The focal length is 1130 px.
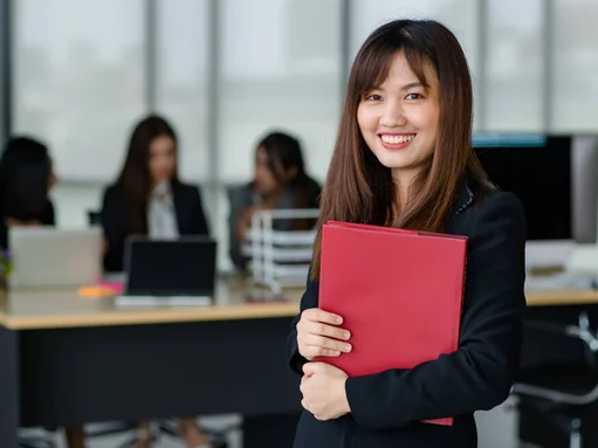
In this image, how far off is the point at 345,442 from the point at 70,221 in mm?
6431

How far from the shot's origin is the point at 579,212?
4.62m

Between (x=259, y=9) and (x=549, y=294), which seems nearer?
(x=549, y=294)

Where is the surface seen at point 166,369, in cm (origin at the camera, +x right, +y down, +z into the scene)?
(-45, 50, 386)

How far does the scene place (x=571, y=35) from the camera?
7921 mm

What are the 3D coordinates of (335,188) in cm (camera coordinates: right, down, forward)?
(5, -5, 171)

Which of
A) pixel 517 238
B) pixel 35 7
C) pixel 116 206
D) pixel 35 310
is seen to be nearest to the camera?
pixel 517 238

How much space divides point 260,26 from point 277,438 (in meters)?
4.10

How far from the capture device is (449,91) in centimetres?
157

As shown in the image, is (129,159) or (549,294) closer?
(549,294)

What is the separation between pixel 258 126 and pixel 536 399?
4.07 metres

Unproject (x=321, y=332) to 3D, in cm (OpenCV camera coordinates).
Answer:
(3, 15, 160)

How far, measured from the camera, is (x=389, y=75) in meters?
1.60

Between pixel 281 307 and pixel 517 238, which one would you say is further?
pixel 281 307

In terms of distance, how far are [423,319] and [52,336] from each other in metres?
2.36

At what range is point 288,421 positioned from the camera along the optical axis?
432cm

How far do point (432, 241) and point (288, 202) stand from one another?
11.7 ft

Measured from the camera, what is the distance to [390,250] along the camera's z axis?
5.12 ft

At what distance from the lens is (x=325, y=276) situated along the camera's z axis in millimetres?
1602

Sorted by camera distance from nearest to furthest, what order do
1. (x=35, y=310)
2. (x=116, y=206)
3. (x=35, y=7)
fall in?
(x=35, y=310) → (x=116, y=206) → (x=35, y=7)

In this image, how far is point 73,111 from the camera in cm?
773

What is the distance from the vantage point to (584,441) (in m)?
4.69

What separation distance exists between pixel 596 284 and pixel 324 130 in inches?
148
